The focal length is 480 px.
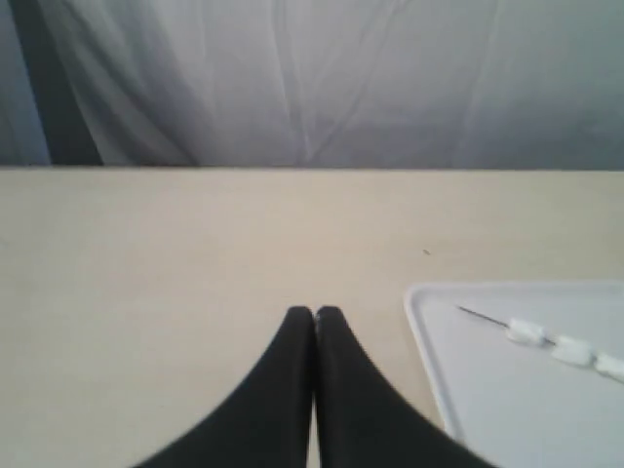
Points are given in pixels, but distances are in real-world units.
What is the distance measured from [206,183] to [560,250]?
16.73 inches

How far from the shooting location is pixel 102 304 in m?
0.425

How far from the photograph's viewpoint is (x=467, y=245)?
1.779 ft

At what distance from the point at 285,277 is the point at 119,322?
0.154 m

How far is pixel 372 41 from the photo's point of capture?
69.4cm

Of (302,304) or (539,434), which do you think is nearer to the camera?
(539,434)

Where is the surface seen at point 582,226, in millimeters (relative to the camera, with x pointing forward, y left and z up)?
(593, -332, -18)

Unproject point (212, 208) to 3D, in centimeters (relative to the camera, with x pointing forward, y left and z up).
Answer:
(56.0, 11.5, 0.5)

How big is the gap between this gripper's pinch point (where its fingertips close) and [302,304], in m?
0.330

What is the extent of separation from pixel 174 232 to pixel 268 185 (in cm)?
14.4

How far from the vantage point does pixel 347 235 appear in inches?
21.21

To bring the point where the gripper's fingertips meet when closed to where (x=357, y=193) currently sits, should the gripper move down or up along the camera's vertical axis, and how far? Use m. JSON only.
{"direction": "up", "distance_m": 0.056}

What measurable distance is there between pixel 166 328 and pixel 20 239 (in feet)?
0.656

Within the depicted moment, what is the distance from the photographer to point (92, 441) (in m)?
0.325

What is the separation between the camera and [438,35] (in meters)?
0.693

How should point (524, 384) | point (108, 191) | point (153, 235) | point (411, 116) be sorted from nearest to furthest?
point (524, 384)
point (153, 235)
point (108, 191)
point (411, 116)

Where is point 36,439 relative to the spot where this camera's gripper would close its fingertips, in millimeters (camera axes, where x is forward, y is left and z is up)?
(203, 184, -119)

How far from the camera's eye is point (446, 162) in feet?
2.705

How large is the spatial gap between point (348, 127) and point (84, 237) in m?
0.436

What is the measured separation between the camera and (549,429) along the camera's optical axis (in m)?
0.359

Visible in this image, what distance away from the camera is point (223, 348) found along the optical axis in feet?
1.302

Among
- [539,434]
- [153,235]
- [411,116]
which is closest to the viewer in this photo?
[539,434]

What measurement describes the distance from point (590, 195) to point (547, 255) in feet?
0.595

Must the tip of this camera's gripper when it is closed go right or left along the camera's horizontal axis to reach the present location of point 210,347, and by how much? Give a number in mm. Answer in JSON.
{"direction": "left", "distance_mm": 85}

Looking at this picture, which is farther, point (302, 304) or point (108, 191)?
point (108, 191)

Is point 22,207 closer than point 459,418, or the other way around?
point 459,418

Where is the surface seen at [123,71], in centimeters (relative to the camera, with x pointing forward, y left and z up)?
(75.8, 29.3, 22.0)
